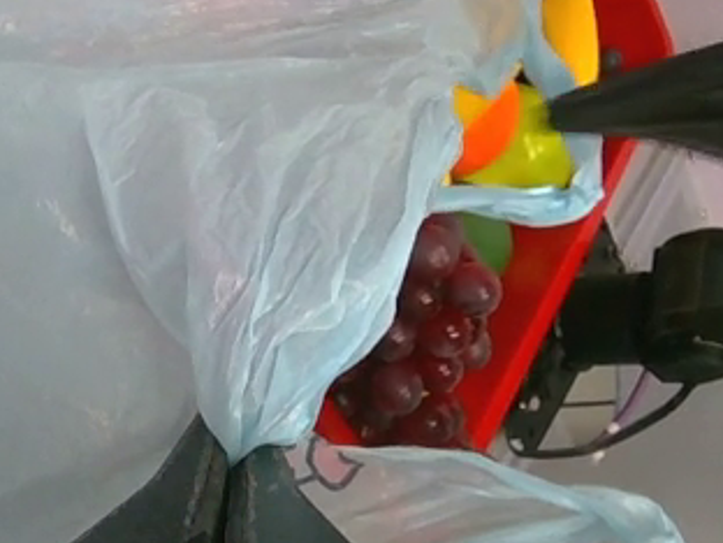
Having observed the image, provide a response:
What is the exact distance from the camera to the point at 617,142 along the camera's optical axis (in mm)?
588

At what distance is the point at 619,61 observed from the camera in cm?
65.7

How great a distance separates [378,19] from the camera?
0.22 meters

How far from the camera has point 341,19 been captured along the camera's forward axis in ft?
0.71

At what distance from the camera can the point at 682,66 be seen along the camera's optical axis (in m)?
0.22

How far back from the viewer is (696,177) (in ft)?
2.86

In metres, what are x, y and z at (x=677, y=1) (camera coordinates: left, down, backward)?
(-0.258, -0.221, -0.785)

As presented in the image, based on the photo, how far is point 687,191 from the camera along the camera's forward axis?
0.86 metres

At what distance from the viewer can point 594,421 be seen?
679 millimetres

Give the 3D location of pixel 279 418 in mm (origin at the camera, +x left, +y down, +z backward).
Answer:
(12, 22, -135)

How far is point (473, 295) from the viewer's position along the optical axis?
348mm
